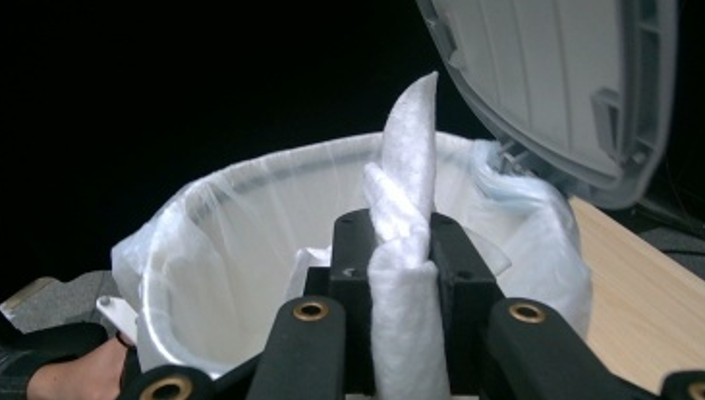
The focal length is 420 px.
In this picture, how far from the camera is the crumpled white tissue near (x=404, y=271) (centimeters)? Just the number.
7.7
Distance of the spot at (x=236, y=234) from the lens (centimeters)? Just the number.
28.0
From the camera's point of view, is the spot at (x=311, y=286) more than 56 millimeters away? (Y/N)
Y
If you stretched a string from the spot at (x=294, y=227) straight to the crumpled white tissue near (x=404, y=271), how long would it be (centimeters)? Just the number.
22.9
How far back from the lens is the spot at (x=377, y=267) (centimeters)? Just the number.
8.2
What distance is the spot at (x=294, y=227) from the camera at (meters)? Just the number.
0.301
